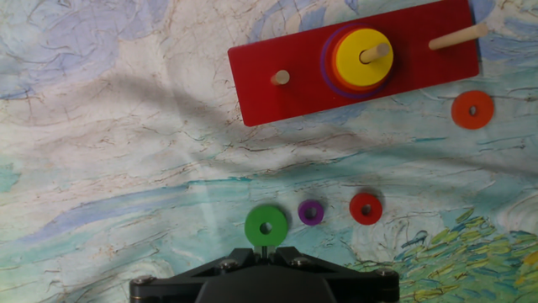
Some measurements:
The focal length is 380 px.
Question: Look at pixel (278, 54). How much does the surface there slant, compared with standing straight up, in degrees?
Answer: Approximately 89 degrees

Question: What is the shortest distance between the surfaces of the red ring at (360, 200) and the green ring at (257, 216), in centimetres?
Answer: Approximately 5 cm

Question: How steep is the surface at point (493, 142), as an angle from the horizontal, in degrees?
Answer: Approximately 0 degrees

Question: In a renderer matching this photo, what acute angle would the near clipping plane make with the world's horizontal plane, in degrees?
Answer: Approximately 7 degrees

